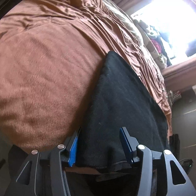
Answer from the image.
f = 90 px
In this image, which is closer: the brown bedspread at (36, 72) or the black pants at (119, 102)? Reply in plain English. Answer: Looks like the brown bedspread.
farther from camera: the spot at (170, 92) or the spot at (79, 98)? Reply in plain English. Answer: Looks like the spot at (170, 92).
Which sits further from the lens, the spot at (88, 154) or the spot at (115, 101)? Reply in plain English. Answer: The spot at (115, 101) is the farther one.
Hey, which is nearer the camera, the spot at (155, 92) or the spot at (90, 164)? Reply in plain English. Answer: The spot at (90, 164) is nearer the lens.
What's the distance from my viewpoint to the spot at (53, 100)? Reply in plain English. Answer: Roughly 118 millimeters.
